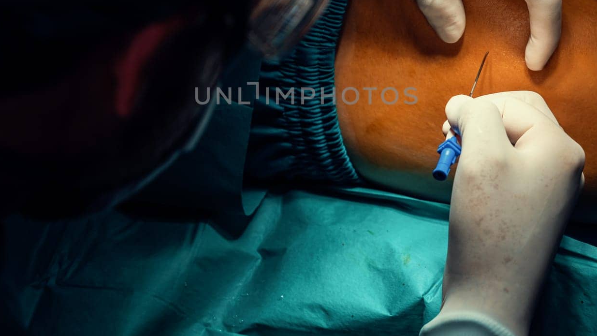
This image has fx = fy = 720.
Looking through the camera, the needle at pixel (451, 142) is about 47.1 cm away.
